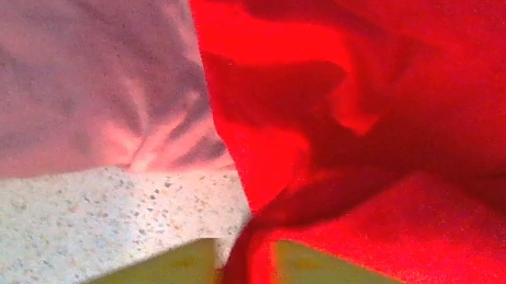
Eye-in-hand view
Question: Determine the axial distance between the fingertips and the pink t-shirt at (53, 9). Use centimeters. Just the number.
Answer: 16.8

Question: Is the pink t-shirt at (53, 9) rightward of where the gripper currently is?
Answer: No.

